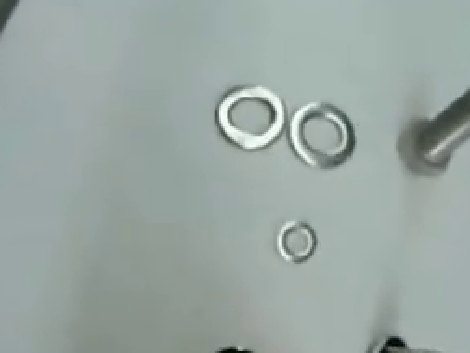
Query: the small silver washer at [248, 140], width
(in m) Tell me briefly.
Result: About 0.034 meters.
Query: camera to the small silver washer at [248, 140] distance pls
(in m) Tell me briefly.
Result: That's 0.192 meters.
